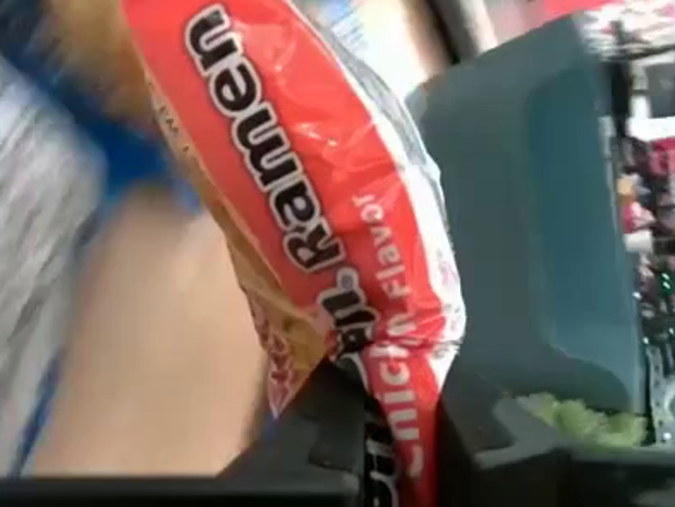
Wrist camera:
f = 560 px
Distance from camera: which is greater, the point at <131, 126> or the point at <182, 9>?
Answer:
The point at <131, 126> is deeper.
Distance from camera: which is greater, the point at <512, 67> or the point at <263, 274>?
Answer:
The point at <512, 67> is deeper.
How far away from the viewer does the orange chicken-flavour ramen packet @ <301, 217> sit?
Answer:
Maybe 8.2 cm.
From this vantage point, how far off is the point at <323, 107>?
Answer:
I'd say 8.2 cm.
What's the distance between the point at <512, 67> and the orange chicken-flavour ramen packet @ <301, 217>?
Answer:
I get 33.4 cm.
Using depth, how far is the point at <323, 107> from the point at <433, 344>?
Answer:
They're about 3.7 cm apart.
